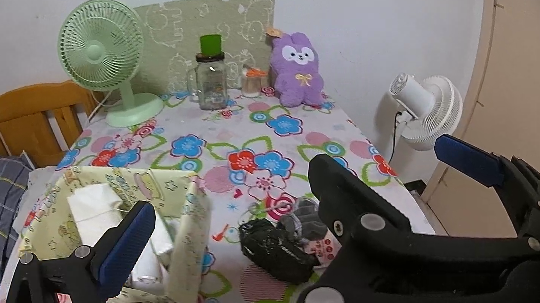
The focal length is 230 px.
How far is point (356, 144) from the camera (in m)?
0.462
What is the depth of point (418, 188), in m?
1.213
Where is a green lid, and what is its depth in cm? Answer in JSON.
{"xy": [211, 45], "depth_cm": 51.5}
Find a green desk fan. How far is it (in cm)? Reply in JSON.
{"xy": [104, 62], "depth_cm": 40.0}
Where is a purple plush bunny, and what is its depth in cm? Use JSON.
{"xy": [298, 70], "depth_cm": 58.2}
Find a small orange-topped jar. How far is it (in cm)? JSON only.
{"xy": [253, 81], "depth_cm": 62.8}
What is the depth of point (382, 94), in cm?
79.8
